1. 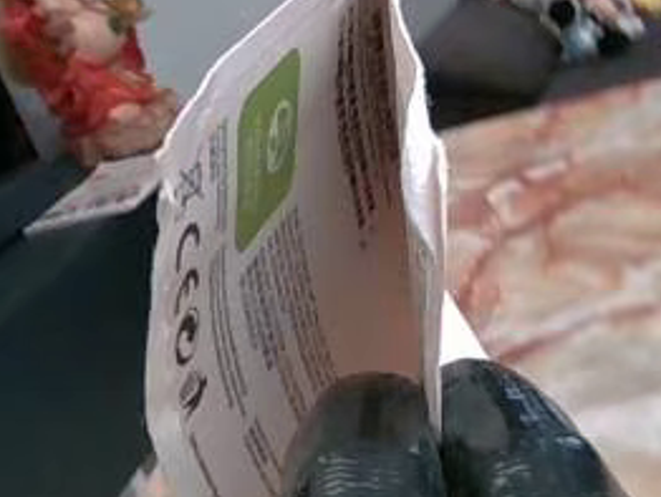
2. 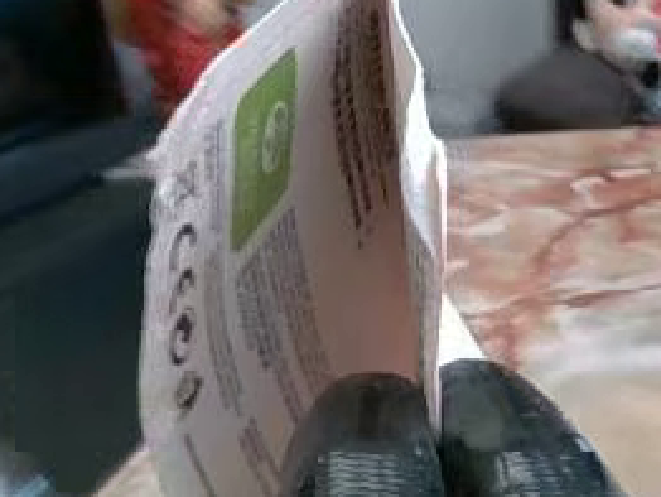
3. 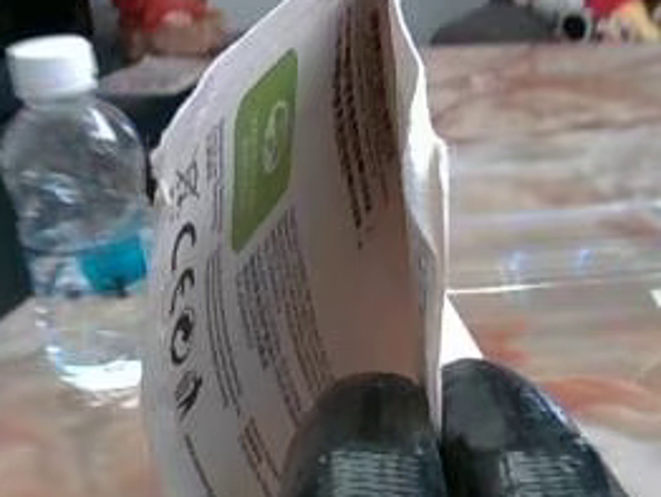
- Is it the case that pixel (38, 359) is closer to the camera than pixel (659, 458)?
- no
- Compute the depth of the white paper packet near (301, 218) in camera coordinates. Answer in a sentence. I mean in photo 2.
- The estimated depth of the white paper packet near (301, 218) from the camera is 13.5 centimeters.
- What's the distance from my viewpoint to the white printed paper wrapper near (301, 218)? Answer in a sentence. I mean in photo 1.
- From the lens, the white printed paper wrapper near (301, 218) is about 13.6 centimeters away.
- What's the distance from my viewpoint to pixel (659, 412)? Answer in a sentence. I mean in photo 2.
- The camera depth at pixel (659, 412) is 41.0 centimeters.
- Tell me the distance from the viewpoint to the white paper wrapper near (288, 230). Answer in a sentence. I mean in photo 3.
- From where the picture was taken, the white paper wrapper near (288, 230) is about 13.2 centimeters away.
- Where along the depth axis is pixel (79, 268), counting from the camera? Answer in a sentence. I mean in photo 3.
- Pixel (79, 268) has a depth from the camera of 40.9 centimeters.
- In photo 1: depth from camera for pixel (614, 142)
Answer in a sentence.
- From the look of it, pixel (614, 142) is 69.8 centimeters from the camera.
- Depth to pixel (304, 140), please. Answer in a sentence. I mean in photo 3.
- Measured from the camera, pixel (304, 140) is 13.1 centimeters away.
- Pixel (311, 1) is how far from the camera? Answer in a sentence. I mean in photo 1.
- Pixel (311, 1) has a depth from the camera of 13.2 centimeters.
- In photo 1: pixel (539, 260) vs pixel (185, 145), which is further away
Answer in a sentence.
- Ranking pixel (539, 260) and pixel (185, 145) by depth, the farther comes out as pixel (539, 260).
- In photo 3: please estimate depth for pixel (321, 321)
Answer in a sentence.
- Pixel (321, 321) appears at a camera distance of 13.1 centimeters.
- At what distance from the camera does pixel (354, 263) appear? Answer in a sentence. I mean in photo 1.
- In camera coordinates, pixel (354, 263) has a depth of 13.7 centimeters.
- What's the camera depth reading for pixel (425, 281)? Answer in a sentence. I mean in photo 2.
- The distance between the lens and pixel (425, 281) is 10.7 centimeters.
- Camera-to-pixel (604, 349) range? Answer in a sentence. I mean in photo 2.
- The camera is separated from pixel (604, 349) by 47.3 centimeters.
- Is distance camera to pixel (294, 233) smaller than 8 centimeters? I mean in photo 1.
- no
